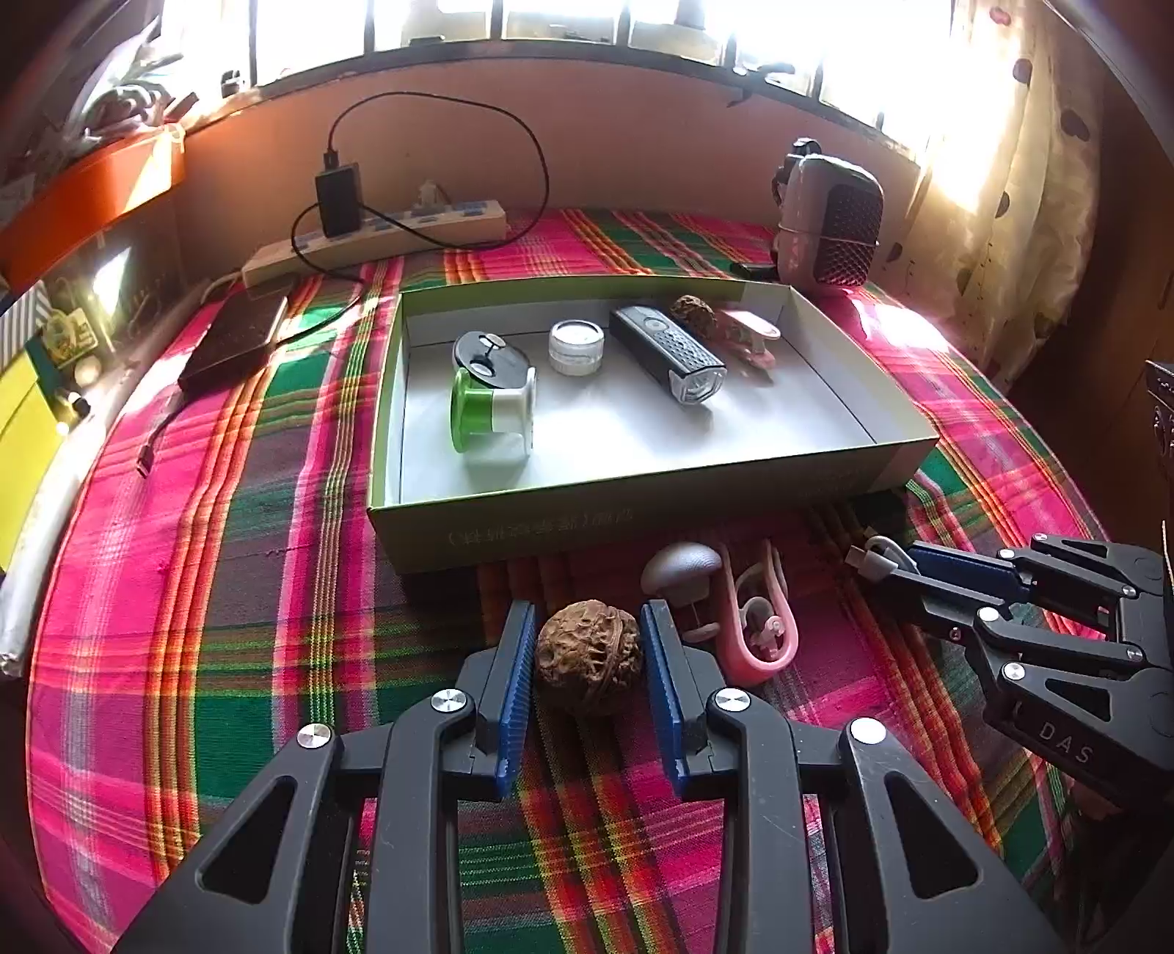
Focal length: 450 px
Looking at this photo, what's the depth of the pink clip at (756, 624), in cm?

12.9 cm

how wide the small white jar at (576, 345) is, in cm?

2.7 cm

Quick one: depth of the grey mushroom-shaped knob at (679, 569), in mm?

128 mm

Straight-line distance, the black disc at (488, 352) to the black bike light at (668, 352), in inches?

3.2 in

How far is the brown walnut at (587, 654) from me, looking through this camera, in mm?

101 mm

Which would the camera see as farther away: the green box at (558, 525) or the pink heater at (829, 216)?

The pink heater

